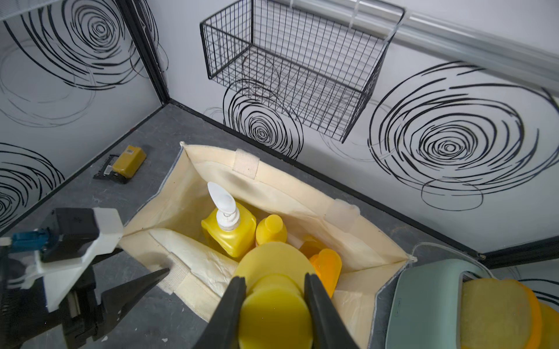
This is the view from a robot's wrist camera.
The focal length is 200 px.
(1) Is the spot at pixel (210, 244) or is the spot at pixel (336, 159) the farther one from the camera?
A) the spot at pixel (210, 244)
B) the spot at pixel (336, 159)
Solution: B
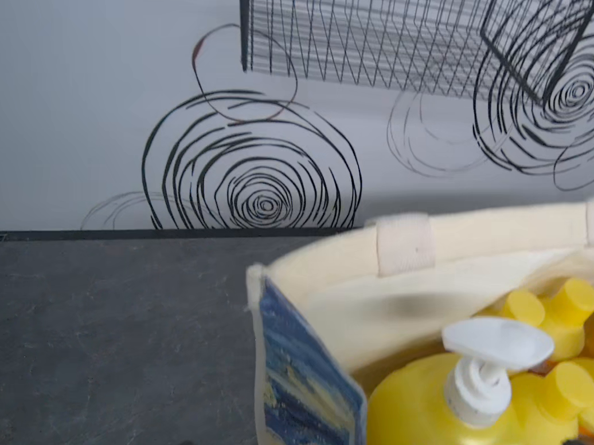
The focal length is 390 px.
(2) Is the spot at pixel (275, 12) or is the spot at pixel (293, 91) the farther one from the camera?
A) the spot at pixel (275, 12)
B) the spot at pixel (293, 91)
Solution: B
